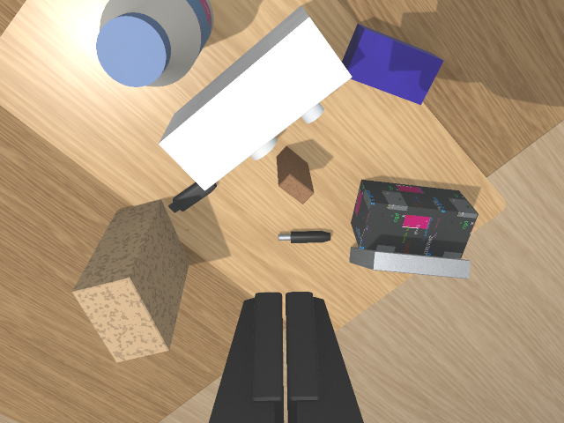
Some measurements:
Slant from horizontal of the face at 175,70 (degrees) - 65 degrees
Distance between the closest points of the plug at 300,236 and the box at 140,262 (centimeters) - 8.1 cm
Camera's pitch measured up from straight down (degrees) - 29 degrees
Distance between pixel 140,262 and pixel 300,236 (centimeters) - 13.8 cm
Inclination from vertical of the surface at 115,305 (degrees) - 90 degrees
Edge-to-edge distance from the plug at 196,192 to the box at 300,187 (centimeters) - 5.3 cm
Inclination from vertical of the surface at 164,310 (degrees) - 0 degrees
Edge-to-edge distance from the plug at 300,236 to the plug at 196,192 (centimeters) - 6.7 cm
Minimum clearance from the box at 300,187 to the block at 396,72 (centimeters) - 6.9 cm
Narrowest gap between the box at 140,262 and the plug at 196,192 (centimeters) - 0.4 cm
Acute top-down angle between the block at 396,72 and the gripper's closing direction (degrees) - 21 degrees
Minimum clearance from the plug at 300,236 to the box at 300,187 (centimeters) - 5.2 cm
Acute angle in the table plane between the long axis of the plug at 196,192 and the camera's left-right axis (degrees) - 35 degrees
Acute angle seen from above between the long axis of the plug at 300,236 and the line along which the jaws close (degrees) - 1 degree
